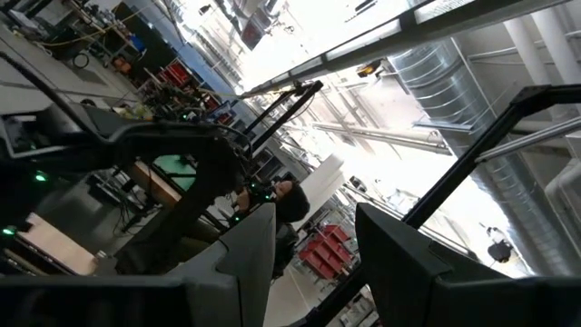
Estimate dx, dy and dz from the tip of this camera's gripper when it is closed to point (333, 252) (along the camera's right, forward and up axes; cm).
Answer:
(77.6, 550.3, -164.1)

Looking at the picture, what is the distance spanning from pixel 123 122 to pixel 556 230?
384.3cm

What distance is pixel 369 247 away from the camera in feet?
0.303

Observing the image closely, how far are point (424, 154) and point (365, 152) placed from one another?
144.1cm

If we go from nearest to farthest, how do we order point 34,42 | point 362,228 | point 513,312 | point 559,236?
1. point 513,312
2. point 362,228
3. point 559,236
4. point 34,42

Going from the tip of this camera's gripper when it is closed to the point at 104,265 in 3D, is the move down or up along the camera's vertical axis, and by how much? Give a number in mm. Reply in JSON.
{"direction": "down", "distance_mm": 210}

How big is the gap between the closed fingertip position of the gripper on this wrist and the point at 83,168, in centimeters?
32.7

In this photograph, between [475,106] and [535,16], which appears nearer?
[535,16]

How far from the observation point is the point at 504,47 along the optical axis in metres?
2.167

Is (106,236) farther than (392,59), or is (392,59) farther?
(392,59)

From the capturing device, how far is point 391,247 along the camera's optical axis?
0.252ft

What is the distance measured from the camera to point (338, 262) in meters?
5.616

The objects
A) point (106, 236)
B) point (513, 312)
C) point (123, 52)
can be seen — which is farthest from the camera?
point (123, 52)

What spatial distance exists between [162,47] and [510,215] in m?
5.612

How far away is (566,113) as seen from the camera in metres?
2.043

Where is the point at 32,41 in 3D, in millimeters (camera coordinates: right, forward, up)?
(-3885, 4350, 1860)

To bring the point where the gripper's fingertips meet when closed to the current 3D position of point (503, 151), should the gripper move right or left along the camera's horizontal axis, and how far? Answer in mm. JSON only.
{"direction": "right", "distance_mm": 465}

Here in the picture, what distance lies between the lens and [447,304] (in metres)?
0.056

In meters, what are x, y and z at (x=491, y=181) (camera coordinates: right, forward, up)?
(1.926, 2.819, -0.147)

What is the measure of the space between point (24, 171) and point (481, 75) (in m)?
3.041

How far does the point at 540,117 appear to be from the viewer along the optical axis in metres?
2.375

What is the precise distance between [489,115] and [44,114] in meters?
2.981

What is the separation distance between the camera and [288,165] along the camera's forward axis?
567.5cm

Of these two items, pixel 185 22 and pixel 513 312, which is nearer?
pixel 513 312

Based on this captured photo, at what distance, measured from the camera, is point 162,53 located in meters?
5.126

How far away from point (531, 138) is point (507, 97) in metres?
2.342

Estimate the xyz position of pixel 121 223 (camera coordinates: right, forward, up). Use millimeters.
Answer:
(-1407, 2398, -476)
